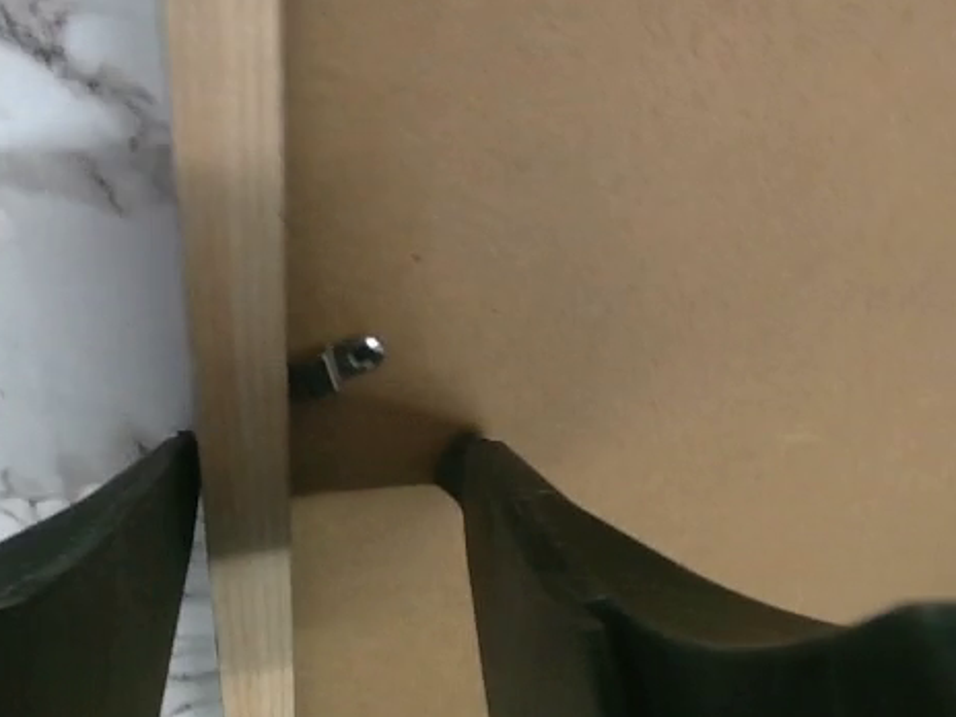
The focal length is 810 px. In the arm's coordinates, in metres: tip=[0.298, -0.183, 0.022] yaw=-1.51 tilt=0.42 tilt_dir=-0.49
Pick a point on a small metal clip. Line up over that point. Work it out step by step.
Small metal clip: pixel (351, 359)
Spot straight below the gripper: (332, 445)
Gap right in the image ≈ 0.004 m
Gap up in the image ≈ 0.019 m
Image right, in the arm's axes = (cos(yaw), sin(yaw)) = (cos(-1.51), sin(-1.51)) = (0.061, -0.998)
Image up, in the arm's axes = (-sin(yaw), cos(yaw)) = (0.998, 0.061)
Move = gap right × image right + gap up × image up = 0.004 × (0.061, -0.998) + 0.019 × (0.998, 0.061) = (0.019, -0.003) m
New position = tip + move = (0.298, -0.183) + (0.019, -0.003) = (0.317, -0.186) m
Distance to move = √(0.019² + (-0.003)²) = 0.019 m
Lined up to begin with (within 0.02 m)? 0.019 < 0.02, so yes
